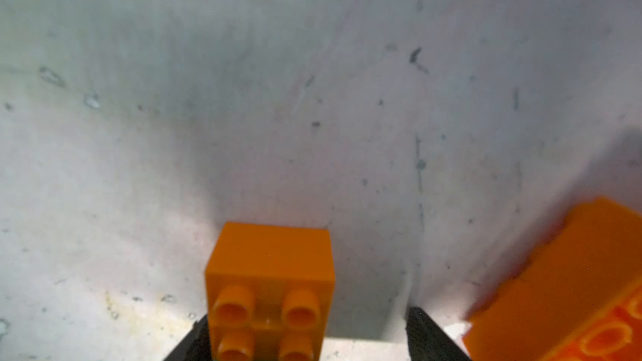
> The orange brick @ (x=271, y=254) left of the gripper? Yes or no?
Yes.
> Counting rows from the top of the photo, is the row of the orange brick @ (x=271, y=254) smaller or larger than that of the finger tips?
Smaller.
